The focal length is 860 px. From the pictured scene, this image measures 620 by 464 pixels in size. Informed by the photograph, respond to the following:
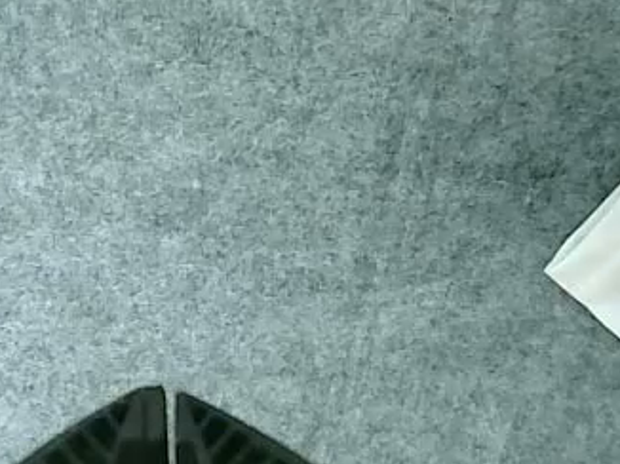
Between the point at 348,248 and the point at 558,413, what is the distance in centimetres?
7.7

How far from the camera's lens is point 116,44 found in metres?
0.265

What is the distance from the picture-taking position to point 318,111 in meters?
0.261

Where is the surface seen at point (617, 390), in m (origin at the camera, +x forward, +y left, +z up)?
(0.258, -0.088, -0.046)

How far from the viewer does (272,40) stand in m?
0.262

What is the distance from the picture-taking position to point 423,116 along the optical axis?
26.0 cm

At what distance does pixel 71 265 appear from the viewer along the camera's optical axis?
0.267 m

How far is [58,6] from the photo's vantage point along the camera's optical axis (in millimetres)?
266

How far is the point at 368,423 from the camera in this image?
0.261m

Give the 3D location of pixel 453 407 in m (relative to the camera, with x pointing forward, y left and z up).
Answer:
(0.260, -0.042, -0.052)

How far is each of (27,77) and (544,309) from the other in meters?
0.173

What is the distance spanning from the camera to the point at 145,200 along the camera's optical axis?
265 millimetres

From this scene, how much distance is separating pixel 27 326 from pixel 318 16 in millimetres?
133

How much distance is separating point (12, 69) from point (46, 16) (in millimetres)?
20

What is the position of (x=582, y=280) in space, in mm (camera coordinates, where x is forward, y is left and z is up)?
(258, -78, -14)

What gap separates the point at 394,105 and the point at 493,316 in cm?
6.9

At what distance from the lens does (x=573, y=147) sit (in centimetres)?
25.8

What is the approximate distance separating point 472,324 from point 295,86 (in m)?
0.088
